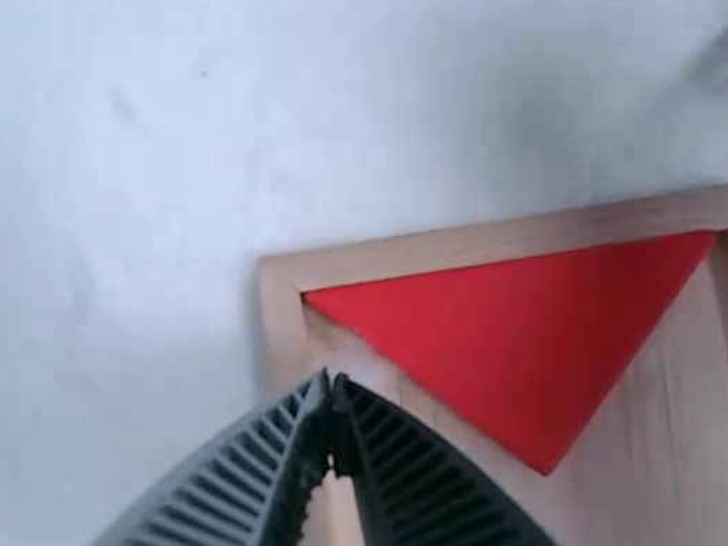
Find the real distance, not the image one, between the red triangle at [523, 335] and the square wooden tray at [467, 238]. Answer: 2.6 centimetres.
Where along the depth axis is the red triangle at [523, 335], counting from the camera? Answer: 14.6 centimetres.
whats closer to the camera point [432, 524] or the square wooden tray at [467, 238] Answer: Point [432, 524].
